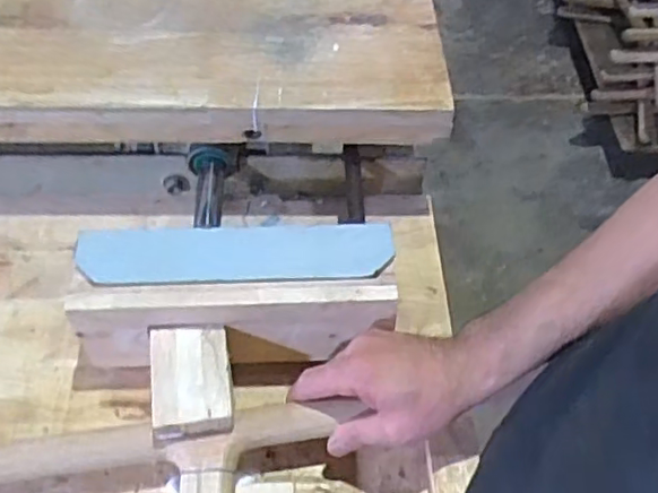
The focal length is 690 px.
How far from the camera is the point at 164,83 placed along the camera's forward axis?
635mm

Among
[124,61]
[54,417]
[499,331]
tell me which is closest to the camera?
[499,331]

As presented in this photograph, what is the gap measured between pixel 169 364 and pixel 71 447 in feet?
0.311

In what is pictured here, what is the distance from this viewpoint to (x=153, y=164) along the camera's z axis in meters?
0.700

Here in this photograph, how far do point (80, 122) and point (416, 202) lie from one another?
0.345 m

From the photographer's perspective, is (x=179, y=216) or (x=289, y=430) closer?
(x=289, y=430)

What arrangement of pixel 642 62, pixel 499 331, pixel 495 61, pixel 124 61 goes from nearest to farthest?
pixel 499 331, pixel 124 61, pixel 642 62, pixel 495 61

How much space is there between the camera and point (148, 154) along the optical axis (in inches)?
27.14

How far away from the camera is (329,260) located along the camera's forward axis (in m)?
0.551

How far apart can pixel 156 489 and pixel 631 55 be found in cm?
140.7

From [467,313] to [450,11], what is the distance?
3.471 ft

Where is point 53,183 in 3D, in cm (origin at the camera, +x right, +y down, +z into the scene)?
(-28.5, -6.5, 71.7)

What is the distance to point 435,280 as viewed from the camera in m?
0.677

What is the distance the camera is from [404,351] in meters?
0.503

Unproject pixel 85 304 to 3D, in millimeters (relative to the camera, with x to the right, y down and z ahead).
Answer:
(-185, 44, 526)

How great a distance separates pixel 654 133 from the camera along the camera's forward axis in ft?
5.354

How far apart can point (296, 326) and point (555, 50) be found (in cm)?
172.7

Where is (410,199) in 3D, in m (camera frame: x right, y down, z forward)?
(0.088, -0.050, 0.742)

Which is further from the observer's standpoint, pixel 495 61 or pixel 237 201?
pixel 495 61

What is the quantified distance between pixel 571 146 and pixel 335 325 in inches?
58.81

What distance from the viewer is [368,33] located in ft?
2.230

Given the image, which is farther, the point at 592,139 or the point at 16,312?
the point at 592,139

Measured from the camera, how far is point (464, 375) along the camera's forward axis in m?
0.484
